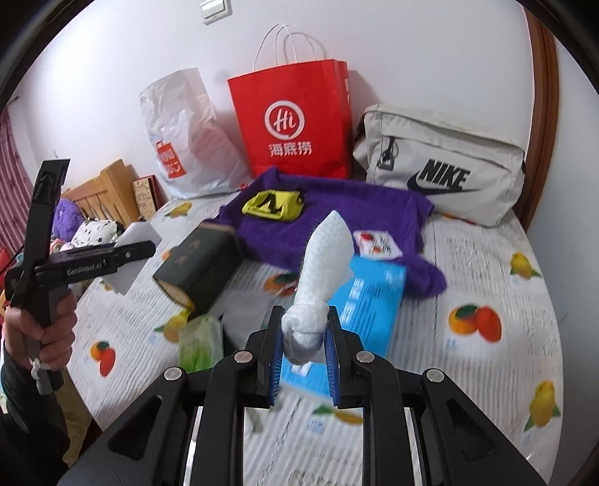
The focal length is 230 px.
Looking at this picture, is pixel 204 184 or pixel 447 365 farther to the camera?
pixel 204 184

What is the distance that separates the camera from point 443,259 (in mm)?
301

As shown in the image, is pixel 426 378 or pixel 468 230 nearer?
pixel 426 378

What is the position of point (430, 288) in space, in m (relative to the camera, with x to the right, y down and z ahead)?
(0.158, 0.044, 0.258)

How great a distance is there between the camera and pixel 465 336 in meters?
0.211

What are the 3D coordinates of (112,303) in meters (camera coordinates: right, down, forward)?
(-0.366, 0.094, 0.318)

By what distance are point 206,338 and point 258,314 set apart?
0.289ft

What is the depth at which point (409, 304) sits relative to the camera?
259 millimetres

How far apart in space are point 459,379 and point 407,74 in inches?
22.00

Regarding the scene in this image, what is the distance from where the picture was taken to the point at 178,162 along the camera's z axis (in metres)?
0.440

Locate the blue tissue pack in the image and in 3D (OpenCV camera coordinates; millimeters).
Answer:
(369, 299), at (60, 42, 207)

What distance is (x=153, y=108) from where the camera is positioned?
0.344 metres

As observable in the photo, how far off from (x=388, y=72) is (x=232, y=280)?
0.526 m

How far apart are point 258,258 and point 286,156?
0.253 meters

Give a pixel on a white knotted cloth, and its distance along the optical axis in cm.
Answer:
(322, 262), 10.8 cm

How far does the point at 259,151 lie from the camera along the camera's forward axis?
478 mm

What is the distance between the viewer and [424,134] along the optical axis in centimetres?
32.6

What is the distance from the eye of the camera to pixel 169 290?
27.6cm

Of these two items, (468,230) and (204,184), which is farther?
(204,184)
